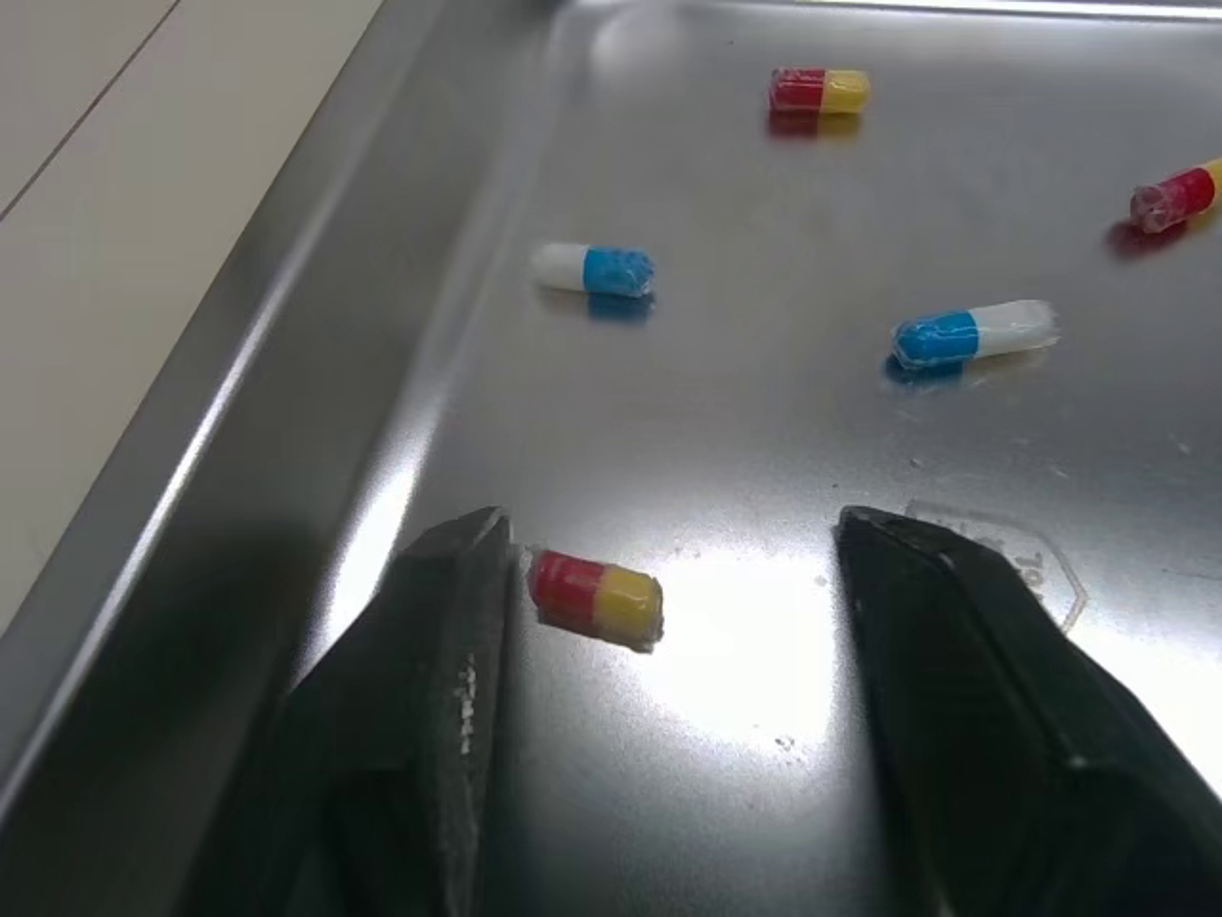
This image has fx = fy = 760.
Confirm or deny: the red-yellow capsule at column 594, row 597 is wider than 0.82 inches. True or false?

false

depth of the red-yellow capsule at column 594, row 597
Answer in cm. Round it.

around 10 centimeters

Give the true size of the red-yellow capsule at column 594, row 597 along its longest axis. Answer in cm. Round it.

around 2 centimeters

